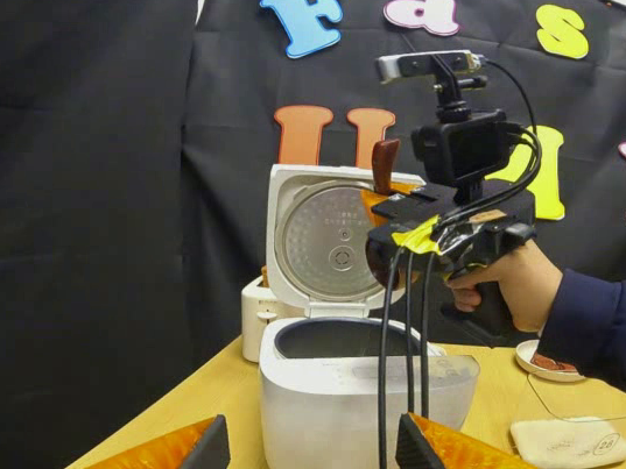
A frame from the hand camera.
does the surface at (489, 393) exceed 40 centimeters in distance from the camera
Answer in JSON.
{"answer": true}
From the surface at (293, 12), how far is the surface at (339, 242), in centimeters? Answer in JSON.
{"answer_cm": 90.4}
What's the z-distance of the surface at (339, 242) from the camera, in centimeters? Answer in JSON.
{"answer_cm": 53.4}
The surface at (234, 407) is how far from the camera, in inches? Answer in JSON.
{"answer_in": 18.5}
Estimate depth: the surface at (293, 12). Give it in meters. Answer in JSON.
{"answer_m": 0.953}
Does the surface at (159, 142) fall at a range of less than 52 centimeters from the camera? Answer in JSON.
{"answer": false}
